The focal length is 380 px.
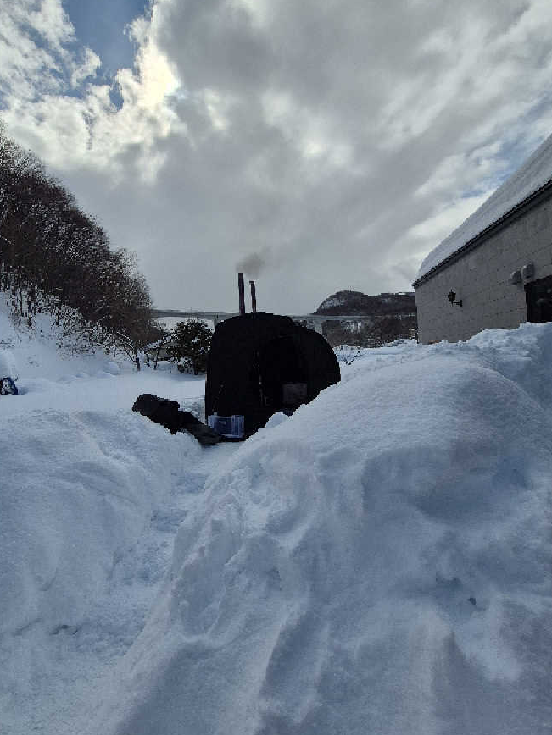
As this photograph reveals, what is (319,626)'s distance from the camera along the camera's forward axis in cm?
144

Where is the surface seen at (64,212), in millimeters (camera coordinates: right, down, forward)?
(-13164, -9643, 22569)

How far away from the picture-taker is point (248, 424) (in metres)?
6.87

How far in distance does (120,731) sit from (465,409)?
195cm

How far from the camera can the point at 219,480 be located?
9.35 ft

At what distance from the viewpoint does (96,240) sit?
23679 millimetres

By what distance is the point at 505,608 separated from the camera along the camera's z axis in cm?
133

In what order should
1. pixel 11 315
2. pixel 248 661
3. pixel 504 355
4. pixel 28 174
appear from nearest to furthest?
pixel 248 661
pixel 504 355
pixel 11 315
pixel 28 174

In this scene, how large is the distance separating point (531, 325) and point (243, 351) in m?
4.35

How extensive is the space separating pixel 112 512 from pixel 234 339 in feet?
14.1

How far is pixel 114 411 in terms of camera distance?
15.6ft

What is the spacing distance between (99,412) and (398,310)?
38.2m

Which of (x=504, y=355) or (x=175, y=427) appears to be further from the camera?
(x=175, y=427)

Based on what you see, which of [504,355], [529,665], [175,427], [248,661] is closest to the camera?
[529,665]

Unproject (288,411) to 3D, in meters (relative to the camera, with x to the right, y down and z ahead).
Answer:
(0.21, 0.79, 6.97)

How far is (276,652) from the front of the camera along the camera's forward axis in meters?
1.36

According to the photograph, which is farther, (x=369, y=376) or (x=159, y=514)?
(x=159, y=514)

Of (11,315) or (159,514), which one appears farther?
(11,315)

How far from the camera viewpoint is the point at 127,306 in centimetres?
2037

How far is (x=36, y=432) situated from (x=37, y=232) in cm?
2094

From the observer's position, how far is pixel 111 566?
267cm

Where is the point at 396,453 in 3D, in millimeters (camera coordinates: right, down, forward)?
(556, 396, 1832)

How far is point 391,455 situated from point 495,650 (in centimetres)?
75
